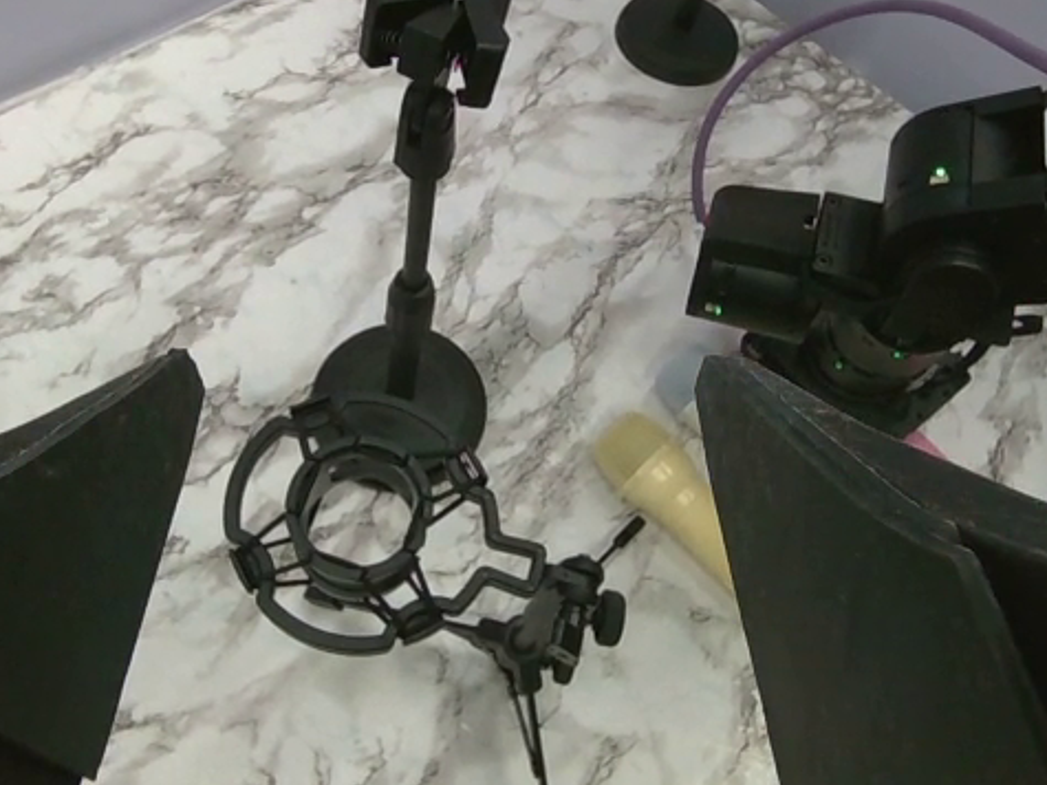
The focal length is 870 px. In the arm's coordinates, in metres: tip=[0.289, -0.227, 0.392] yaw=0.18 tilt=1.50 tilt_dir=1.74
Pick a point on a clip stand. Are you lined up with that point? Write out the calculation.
Clip stand: at (437, 29)
Where the gripper would land, going straight down: (405, 637)
Error right in the image ≈ -0.005 m, ignoring height (the point only appears right of the landing spot because of the viewpoint)
Error up in the image ≈ 0.157 m
Image right, in the arm's axes = (cos(yaw), sin(yaw)) = (cos(0.18), sin(0.18)) = (0.984, 0.179)
Image up, in the arm's axes = (-sin(yaw), cos(yaw)) = (-0.179, 0.984)
Move = error right · image right + error up · image up = -0.005 · (0.984, 0.179) + 0.157 · (-0.179, 0.984) = (-0.033, 0.154) m
Goal = tip + move = (0.289, -0.227) + (-0.033, 0.154) = (0.256, -0.073) m
Length of the move = √((-0.033)² + 0.154²) = 0.157 m
Lined up (within 0.02 m)? 0.157 ≥ 0.02, so no
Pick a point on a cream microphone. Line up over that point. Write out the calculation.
Cream microphone: at (649, 470)
Where the gripper would land, going straight down: (405, 637)
Error right in the image ≈ 0.139 m
Error up in the image ≈ 0.126 m
Image right, in the arm's axes = (cos(yaw), sin(yaw)) = (cos(0.18), sin(0.18)) = (0.984, 0.179)
Image up, in the arm's axes = (-sin(yaw), cos(yaw)) = (-0.179, 0.984)
Move = error right · image right + error up · image up = 0.139 · (0.984, 0.179) + 0.126 · (-0.179, 0.984) = (0.114, 0.149) m
Goal = tip + move = (0.289, -0.227) + (0.114, 0.149) = (0.403, -0.078) m
Length of the move = √(0.114² + 0.149²) = 0.188 m
Lined up before the move (within 0.02 m)? 0.188 ≥ 0.02, so no
